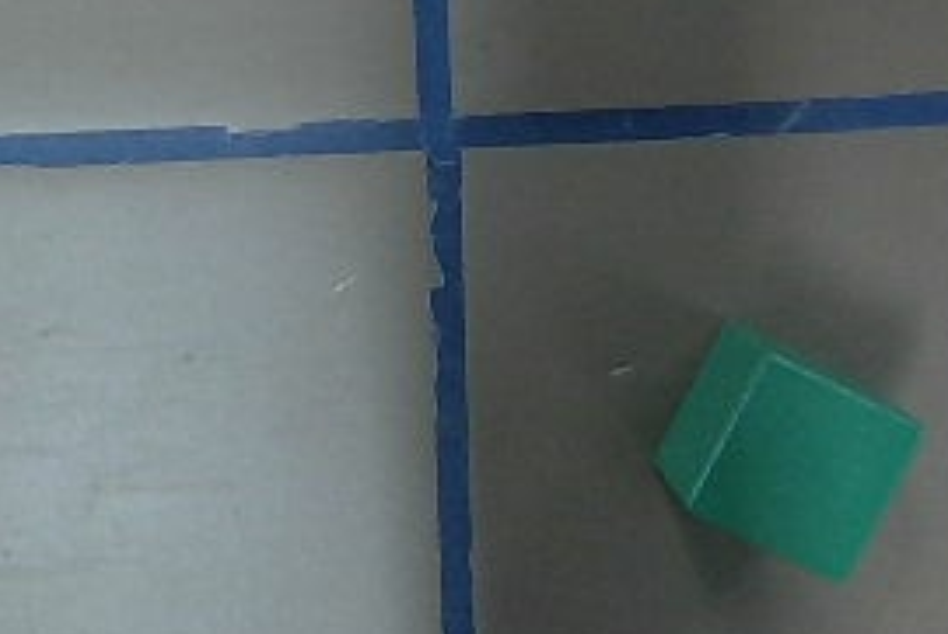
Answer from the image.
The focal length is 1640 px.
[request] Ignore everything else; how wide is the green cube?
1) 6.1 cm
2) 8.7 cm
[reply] 1) 6.1 cm
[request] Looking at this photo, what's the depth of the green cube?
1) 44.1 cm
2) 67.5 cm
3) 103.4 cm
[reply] 1) 44.1 cm
